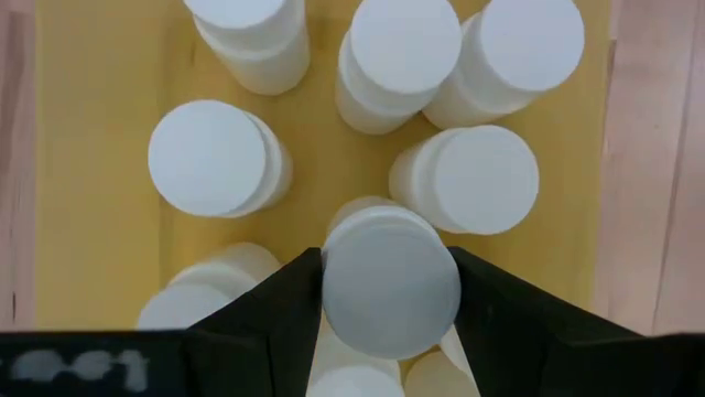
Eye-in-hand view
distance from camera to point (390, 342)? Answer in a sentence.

Relative to the camera, point (390, 342) sits at a depth of 3.5in.

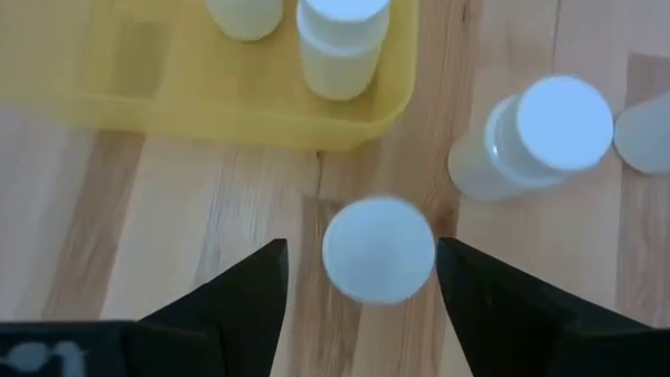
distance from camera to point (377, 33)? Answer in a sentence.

Relative to the camera, point (377, 33) sits at a depth of 5.7in.

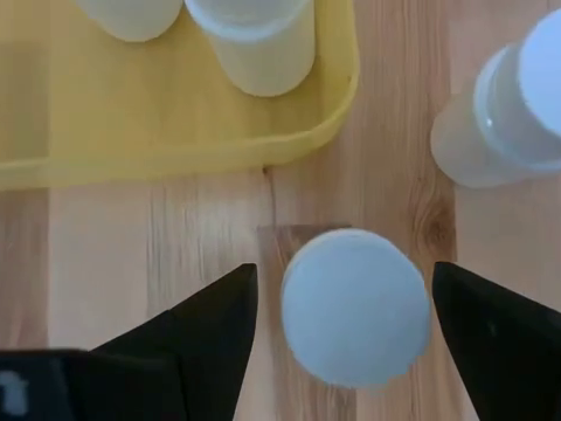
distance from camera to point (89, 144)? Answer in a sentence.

Relative to the camera, point (89, 144) sits at a depth of 6.8in.

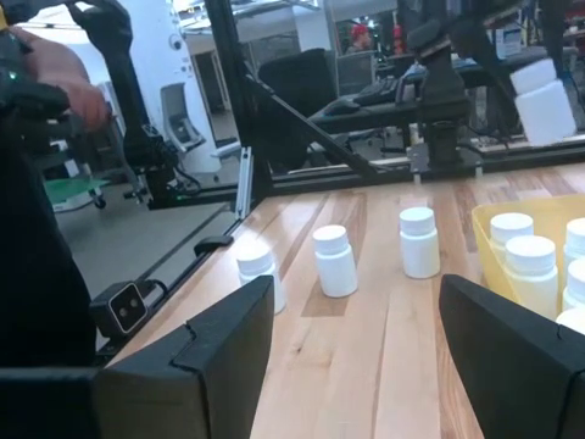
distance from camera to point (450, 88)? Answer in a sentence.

Relative to the camera, point (450, 88) sits at a depth of 25.2in.

